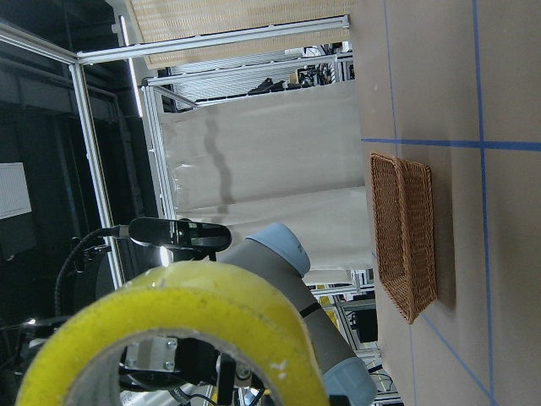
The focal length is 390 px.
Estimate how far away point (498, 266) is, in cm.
53.7
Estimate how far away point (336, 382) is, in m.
0.425
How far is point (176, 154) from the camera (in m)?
1.930
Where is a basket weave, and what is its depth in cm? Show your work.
Location: (401, 182)
Opposite edges: (400, 159), (410, 323)
Size in the image = sqrt((410 - 400)^2 + (323 - 159)^2) = 164 px
Actual size ≈ 32.1 cm
Distance from the camera = focal length * actual size / size in the image = 390 * 32.1 / 164 = 76.3 cm
